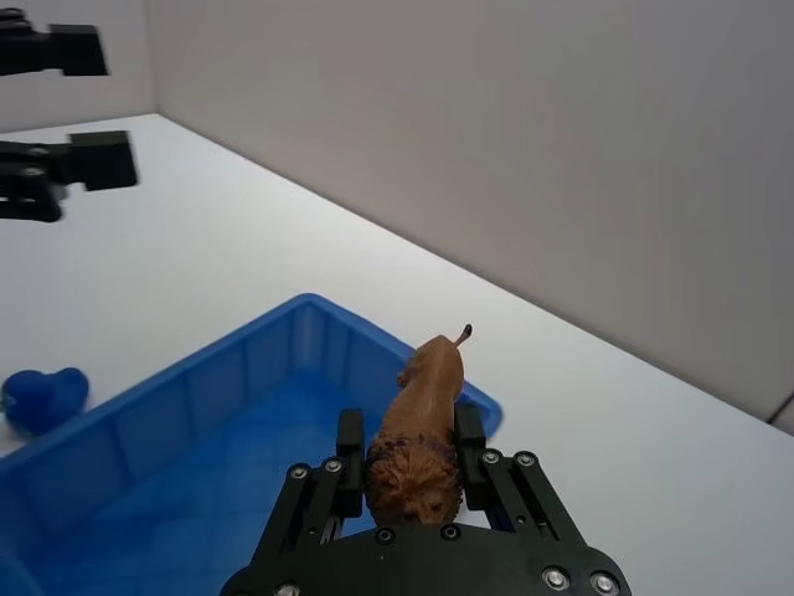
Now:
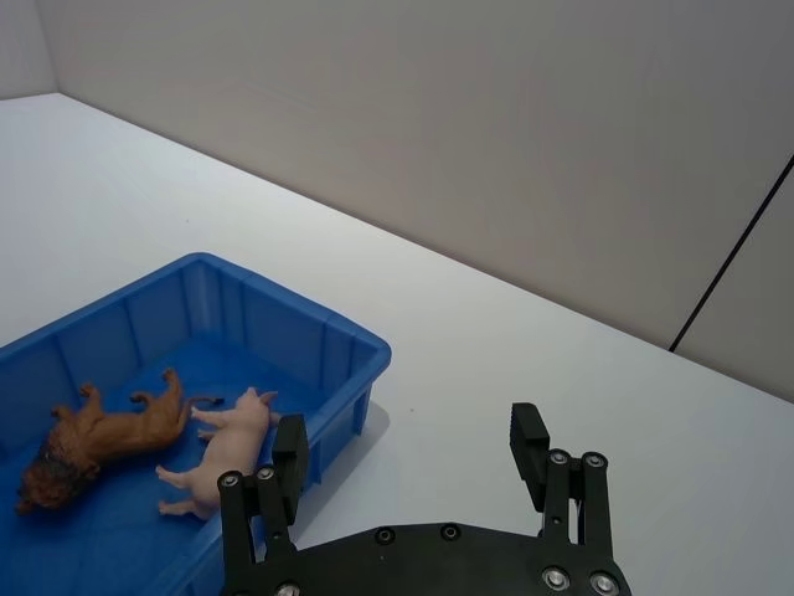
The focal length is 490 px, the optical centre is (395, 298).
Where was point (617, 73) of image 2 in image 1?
[735, 140]
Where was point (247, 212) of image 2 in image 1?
[334, 243]
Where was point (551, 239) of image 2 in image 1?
[644, 295]
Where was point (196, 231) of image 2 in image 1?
[288, 260]
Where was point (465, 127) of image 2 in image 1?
[564, 178]
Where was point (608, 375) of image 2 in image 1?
[702, 443]
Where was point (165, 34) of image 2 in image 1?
[266, 66]
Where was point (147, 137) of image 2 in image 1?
[237, 160]
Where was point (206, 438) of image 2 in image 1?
hidden
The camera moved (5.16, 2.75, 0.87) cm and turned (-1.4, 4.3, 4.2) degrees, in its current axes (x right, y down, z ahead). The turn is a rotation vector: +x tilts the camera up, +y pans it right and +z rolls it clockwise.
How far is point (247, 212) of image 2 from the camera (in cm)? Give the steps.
In image 1: (334, 243)
Lens distortion: small
With the camera's turn undone = (334, 243) rotated by (1.4, -4.3, -4.2) degrees = (292, 236)
Parallax in x = 292 - 247 = 45 px
Pixels from centre = 292 - 395 = -103 px
Depth = (focal length · move right - pixels from centre · move ahead) / parallax = (490 · 5.16 - (-103) · 0.87) / 45 = (2528.4 - (-89.61)) / 45 = 2618.01 / 45 = 58.2 cm
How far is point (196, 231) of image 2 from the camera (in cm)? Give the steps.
In image 1: (288, 260)
Lens distortion: small
With the camera's turn undone = (288, 260) rotated by (1.4, -4.3, -4.2) degrees = (246, 257)
Parallax in x = 246 - 196 = 50 px
Pixels from centre = 246 - 395 = -149 px
Depth = (focal length · move right - pixels from centre · move ahead) / parallax = (490 · 5.16 - (-149) · 0.87) / 50 = (2528.4 - (-129.63)) / 50 = 2658.03 / 50 = 53.2 cm
